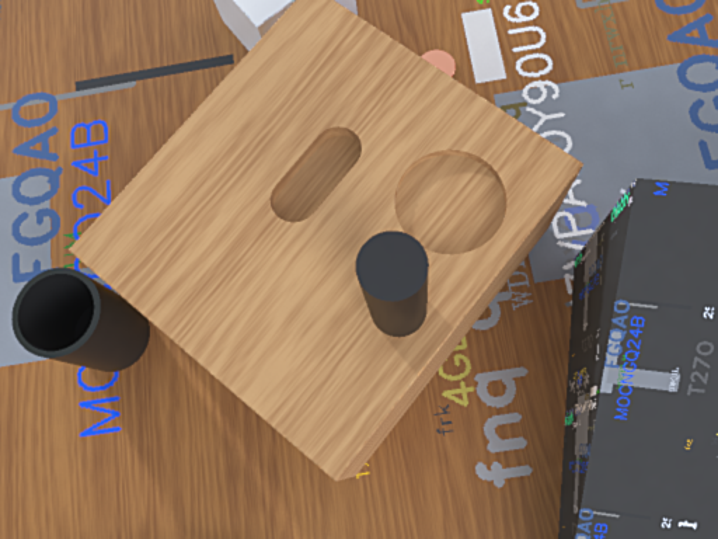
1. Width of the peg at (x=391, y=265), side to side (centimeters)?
1.9
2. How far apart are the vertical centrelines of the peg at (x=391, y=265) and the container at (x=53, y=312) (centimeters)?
13.2
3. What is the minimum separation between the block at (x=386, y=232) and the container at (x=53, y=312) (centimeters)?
0.5
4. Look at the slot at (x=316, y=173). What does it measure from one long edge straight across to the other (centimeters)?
1.8
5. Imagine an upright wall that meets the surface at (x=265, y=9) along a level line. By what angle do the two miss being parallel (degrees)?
89
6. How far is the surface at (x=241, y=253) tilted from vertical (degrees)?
90
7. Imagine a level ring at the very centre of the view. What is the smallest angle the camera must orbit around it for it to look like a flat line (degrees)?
74
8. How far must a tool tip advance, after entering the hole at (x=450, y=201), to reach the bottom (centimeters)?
0.5
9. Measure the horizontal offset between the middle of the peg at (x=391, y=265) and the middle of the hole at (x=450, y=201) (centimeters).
4.3
